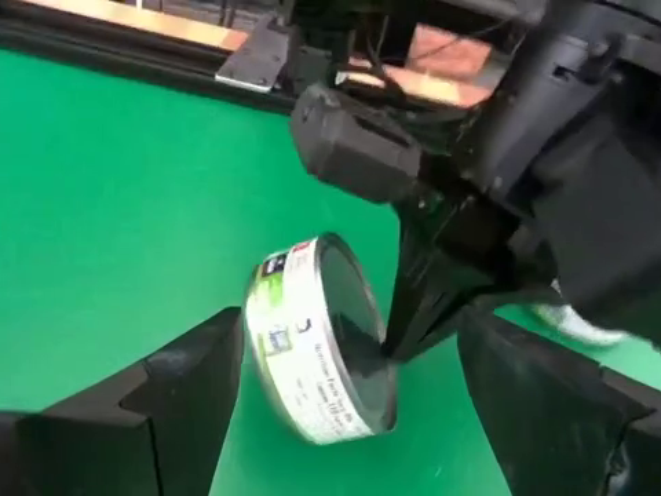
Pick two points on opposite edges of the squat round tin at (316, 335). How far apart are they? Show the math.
Real size ≈ 7.3 cm
Edges: (290, 249), (348, 440)
Size in pixels = √((348 - 290)² + (440 - 249)²) = 200 px
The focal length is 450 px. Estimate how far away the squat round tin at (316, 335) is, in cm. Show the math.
Depth = focal length × real size / size in pixels = 450 × 7.3 / 200 = 16.4 cm
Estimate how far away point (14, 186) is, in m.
0.281
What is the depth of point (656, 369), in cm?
26.6
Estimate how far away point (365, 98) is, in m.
0.423
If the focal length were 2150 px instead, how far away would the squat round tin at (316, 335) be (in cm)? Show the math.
Depth = focal length × real size / size in pixels = 2150 × 7.3 / 200 = 78.5 cm
